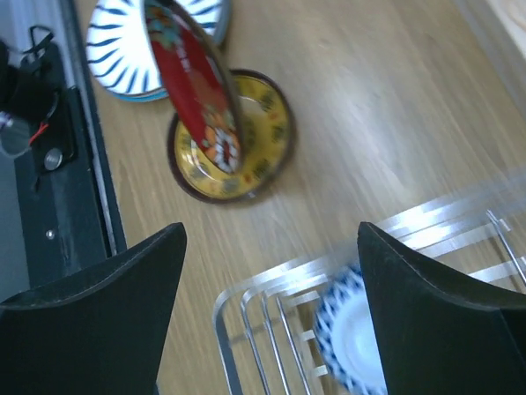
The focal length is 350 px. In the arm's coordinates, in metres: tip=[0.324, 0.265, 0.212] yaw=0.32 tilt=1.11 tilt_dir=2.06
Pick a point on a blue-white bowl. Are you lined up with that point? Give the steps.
Blue-white bowl: pixel (352, 325)
Where the gripper would land if it went straight down: (340, 246)
Gap right in the image ≈ 0.018 m
Gap up in the image ≈ -0.058 m
Image right, in the arm's axes = (cos(yaw), sin(yaw)) = (cos(0.32), sin(0.32)) = (0.949, 0.315)
Image up, in the arm's axes = (-sin(yaw), cos(yaw)) = (-0.315, 0.949)
Move = gap right · image right + gap up · image up = 0.018 · (0.949, 0.315) + (-0.058) · (-0.315, 0.949) = (0.035, -0.049) m
Goal = tip + move = (0.324, 0.265) + (0.035, -0.049) = (0.359, 0.216) m
Length of the move = √(0.035² + (-0.049)²) = 0.060 m
Lined up (within 0.02 m)? 0.060 ≥ 0.02, so no
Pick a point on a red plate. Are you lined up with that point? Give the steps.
Red plate: pixel (189, 81)
Where the gripper would land if it went straight down: (340, 246)
Gap right in the image ≈ -0.108 m
Gap up in the image ≈ 0.137 m
Image right, in the arm's axes = (cos(yaw), sin(yaw)) = (cos(0.32), sin(0.32)) = (0.949, 0.315)
Image up, in the arm's axes = (-sin(yaw), cos(yaw)) = (-0.315, 0.949)
Move = gap right · image right + gap up · image up = -0.108 · (0.949, 0.315) + 0.137 · (-0.315, 0.949) = (-0.146, 0.096) m
Goal = tip + move = (0.324, 0.265) + (-0.146, 0.096) = (0.178, 0.361) m
Length of the move = √((-0.146)² + 0.096²) = 0.175 m
Lined up (within 0.02 m)? 0.175 ≥ 0.02, so no
